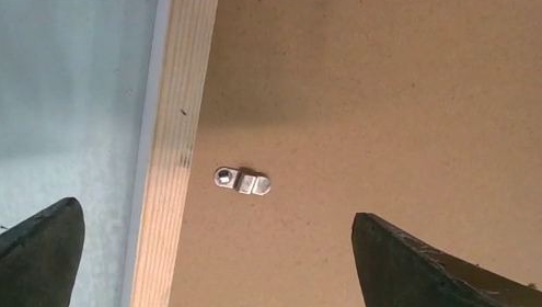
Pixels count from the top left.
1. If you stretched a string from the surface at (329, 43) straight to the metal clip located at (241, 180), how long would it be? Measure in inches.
2.6 inches
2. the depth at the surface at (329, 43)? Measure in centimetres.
19.1 centimetres
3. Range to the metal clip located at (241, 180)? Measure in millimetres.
197 millimetres
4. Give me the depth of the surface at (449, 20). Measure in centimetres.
20.8 centimetres
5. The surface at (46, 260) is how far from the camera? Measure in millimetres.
115 millimetres
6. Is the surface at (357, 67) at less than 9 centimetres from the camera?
no
